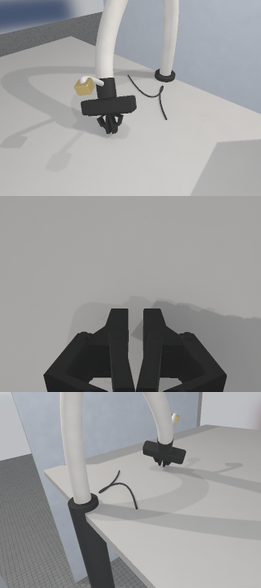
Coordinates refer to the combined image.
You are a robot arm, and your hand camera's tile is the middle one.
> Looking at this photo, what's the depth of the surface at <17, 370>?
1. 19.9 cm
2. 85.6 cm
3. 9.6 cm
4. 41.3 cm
1
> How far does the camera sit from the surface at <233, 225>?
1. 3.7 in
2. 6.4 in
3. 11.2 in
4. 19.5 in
2
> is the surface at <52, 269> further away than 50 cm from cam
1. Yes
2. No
2
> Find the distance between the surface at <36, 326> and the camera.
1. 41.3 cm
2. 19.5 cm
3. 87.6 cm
2
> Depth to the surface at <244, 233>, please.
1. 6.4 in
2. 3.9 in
1
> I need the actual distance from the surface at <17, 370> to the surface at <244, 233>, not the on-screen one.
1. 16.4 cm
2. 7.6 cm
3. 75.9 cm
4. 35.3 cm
1
